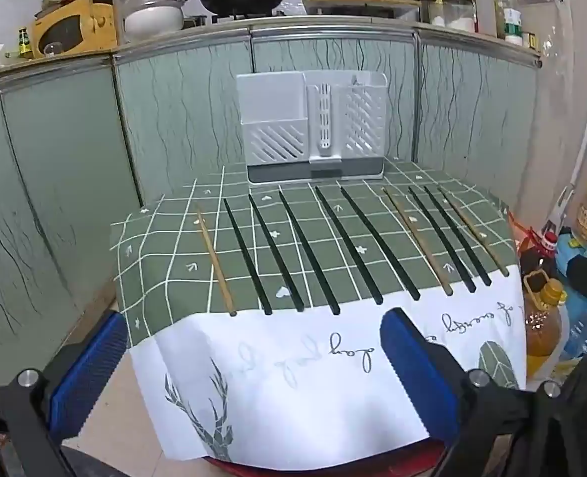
Q: Figure out whether point 226,321 or point 140,454 is nearer the camera.
A: I'd say point 226,321.
Q: Point 243,418 — depth? Round it.
A: Roughly 21 centimeters.
Q: Compare the depth of point 377,260 and point 315,397; which is closer to the camera?
A: Should be point 315,397.
Q: how far is point 294,127 from point 315,397 in real life
Round it.
A: Approximately 38 centimeters.
Q: What's the camera depth reading for point 148,369? Round it.
A: About 29 centimeters.
Q: what depth is point 294,127 at
Round it.
A: Maybe 45 centimeters.
